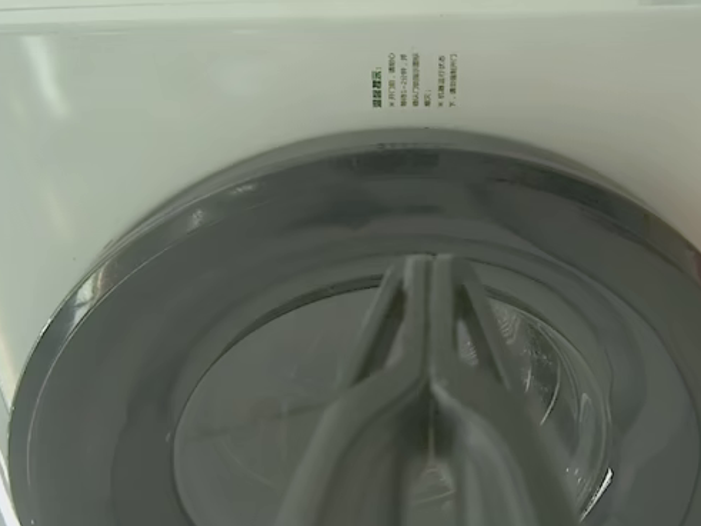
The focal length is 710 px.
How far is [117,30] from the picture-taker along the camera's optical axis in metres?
0.379

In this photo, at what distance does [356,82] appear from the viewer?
38.6cm

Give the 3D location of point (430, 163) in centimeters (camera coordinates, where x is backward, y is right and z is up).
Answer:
(-37.7, 4.3, 5.3)

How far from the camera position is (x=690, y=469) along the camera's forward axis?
1.515 feet

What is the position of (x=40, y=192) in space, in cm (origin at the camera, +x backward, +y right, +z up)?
(-41.6, -16.7, 3.9)

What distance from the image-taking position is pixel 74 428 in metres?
0.455

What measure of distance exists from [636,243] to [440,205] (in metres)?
0.117

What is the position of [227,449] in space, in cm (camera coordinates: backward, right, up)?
(-50.2, -8.2, -12.8)

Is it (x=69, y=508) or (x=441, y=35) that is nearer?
(x=441, y=35)

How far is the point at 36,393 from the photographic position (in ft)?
1.450

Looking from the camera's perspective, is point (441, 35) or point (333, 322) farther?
point (333, 322)

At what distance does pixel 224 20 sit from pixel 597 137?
0.698ft

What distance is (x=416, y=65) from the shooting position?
15.02 inches

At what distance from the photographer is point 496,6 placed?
0.379 m

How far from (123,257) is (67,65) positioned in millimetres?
104

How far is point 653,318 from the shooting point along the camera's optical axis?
41.3 cm

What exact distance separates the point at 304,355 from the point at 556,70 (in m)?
0.234

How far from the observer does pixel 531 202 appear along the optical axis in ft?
1.256

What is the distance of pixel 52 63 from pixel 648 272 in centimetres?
34.4

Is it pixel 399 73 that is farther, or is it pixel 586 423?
pixel 586 423
